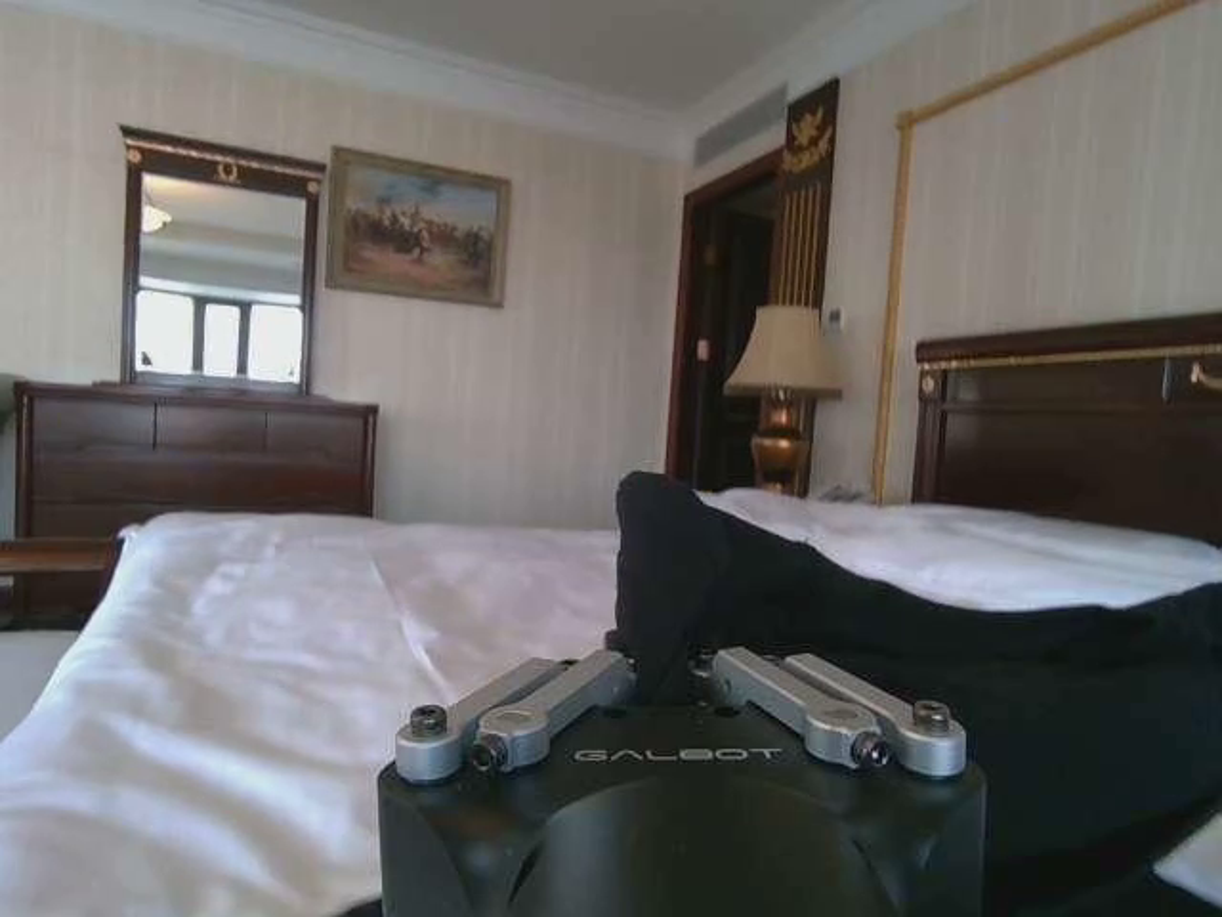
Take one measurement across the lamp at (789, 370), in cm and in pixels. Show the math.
Physical size ≈ 56.3 cm
Edges: (753, 456), (814, 312)
Size in the image = √((814 − 753)² + (456 − 312)²) = 156 px
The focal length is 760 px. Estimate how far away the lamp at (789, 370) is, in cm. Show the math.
Distance = focal length × physical size / size in the image = 760 × 56.3 / 156 = 274.3 cm
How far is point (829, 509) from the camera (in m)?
1.757
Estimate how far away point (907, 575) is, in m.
1.180
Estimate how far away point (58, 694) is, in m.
0.581
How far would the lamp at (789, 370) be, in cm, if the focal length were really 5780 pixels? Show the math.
Distance = focal length × physical size / size in the image = 5780 × 56.3 / 156 = 2086.0 cm
